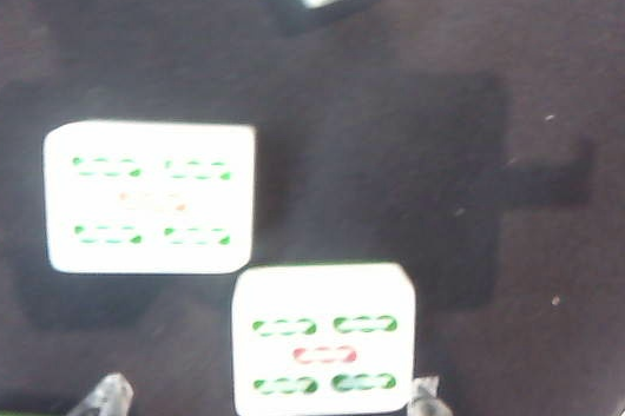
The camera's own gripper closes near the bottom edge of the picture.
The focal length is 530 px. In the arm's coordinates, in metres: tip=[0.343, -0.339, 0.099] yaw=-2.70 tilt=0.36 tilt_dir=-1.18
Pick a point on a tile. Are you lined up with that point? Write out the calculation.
Tile: pixel (323, 341)
Spot straight below the gripper: (274, 324)
Error right in the image: about 0.011 m
Error up in the image: about -0.004 m
Image right, in the arm's axes = (cos(yaw), sin(yaw)) = (cos(-2.70), sin(-2.70)) = (-0.904, -0.427)
Image up, in the arm's axes = (-sin(yaw), cos(yaw)) = (0.427, -0.904)
Move = error right * image right + error up * image up = 0.011 * (-0.904, -0.427) + (-0.004) * (0.427, -0.904) = (-0.012, -0.001) m
Target = tip + move = (0.343, -0.339) + (-0.012, -0.001) = (0.331, -0.340) m
Length of the move = sqrt((-0.012)^2 + (-0.001)^2) = 0.012 m
Lined up (within 0.02 m)? 0.012 < 0.02, so yes
